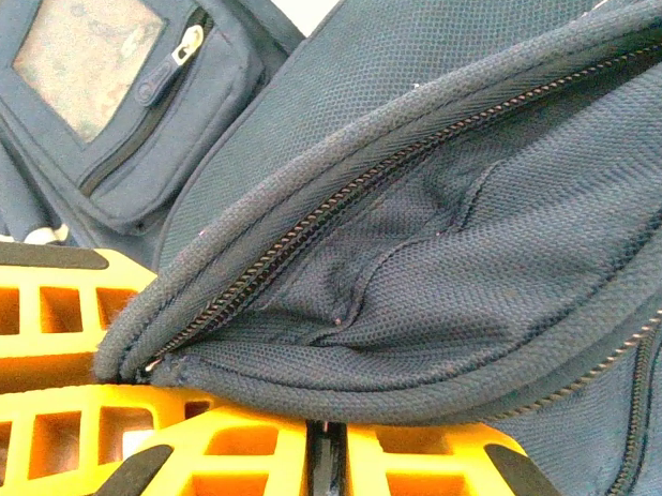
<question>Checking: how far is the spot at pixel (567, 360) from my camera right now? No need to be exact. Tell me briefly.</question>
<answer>About 6 centimeters.</answer>
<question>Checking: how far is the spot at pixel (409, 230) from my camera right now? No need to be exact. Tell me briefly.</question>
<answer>About 8 centimeters.</answer>
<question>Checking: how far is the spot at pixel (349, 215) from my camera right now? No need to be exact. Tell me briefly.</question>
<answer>About 8 centimeters.</answer>
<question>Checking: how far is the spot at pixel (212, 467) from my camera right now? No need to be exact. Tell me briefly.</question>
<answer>About 6 centimeters.</answer>
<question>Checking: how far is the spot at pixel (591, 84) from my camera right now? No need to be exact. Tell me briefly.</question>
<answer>About 7 centimeters.</answer>
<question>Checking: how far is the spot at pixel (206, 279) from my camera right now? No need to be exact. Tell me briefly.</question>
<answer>About 7 centimeters.</answer>
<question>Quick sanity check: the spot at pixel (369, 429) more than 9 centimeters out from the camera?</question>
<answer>no</answer>
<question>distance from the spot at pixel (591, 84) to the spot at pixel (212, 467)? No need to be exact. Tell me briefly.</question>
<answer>Estimated: 9 centimeters.</answer>
